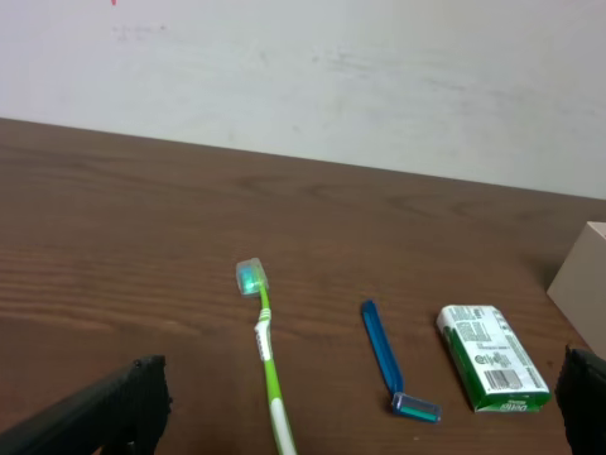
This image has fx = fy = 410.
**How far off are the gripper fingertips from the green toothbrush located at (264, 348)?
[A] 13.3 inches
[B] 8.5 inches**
B

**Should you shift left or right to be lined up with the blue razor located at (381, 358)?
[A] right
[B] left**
A

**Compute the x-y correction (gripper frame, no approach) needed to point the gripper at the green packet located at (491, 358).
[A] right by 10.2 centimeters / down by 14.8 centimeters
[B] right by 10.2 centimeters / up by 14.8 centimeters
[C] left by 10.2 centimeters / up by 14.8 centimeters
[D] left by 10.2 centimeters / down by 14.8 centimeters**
A

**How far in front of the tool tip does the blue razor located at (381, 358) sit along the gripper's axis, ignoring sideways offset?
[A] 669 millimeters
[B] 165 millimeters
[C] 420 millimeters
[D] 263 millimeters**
B

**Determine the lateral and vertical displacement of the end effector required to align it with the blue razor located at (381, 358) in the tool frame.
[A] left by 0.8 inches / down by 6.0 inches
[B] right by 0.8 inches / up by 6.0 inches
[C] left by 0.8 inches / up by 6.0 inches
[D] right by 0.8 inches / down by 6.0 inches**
D

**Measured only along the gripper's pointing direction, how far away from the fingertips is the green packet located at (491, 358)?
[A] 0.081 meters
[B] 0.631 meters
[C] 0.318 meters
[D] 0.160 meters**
D

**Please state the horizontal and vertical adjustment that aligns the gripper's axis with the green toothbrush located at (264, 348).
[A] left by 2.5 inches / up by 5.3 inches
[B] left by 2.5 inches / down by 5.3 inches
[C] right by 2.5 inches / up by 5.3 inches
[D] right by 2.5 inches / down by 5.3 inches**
B

